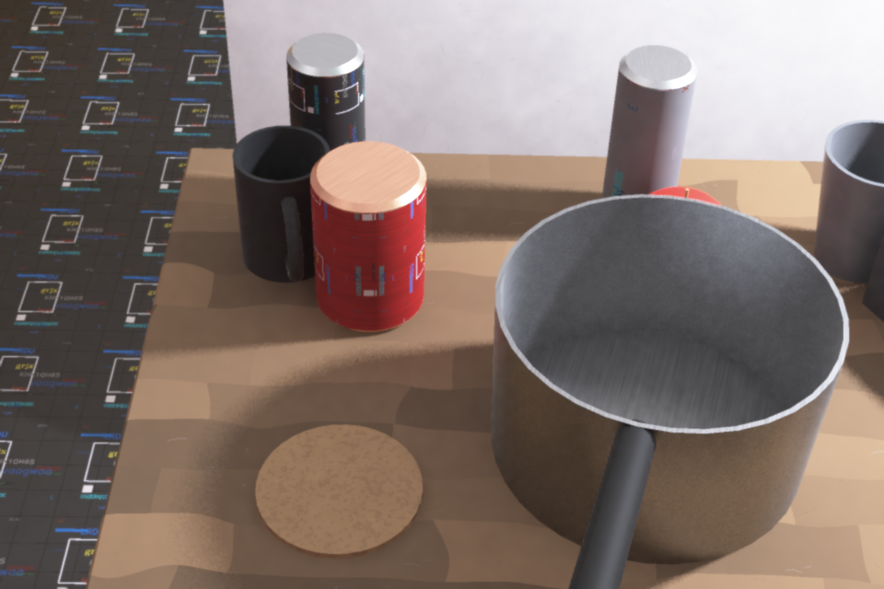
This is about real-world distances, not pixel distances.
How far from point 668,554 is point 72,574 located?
1110mm

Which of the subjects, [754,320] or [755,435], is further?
[754,320]

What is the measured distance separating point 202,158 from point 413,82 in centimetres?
35.4

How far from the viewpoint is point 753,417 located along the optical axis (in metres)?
0.86

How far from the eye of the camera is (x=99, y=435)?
1863 mm

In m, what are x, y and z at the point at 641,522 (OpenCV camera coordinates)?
(0.111, 0.127, 0.754)

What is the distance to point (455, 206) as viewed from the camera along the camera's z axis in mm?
1019

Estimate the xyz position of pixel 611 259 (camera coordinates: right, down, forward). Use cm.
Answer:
(10.9, -2.3, 87.5)

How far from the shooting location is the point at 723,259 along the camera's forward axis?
33.86 inches

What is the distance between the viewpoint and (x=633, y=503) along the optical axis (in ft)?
2.15

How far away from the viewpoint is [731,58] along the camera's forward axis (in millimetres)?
1334

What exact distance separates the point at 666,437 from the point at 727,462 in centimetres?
4.2

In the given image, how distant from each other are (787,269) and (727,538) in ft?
0.56

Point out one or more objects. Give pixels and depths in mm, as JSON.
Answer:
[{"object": "can", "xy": [649, 121], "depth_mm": 927}]

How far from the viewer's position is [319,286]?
91.1 centimetres

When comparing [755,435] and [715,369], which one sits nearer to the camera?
[755,435]

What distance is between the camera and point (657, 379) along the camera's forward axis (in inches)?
34.77

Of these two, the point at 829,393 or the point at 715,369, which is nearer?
the point at 829,393
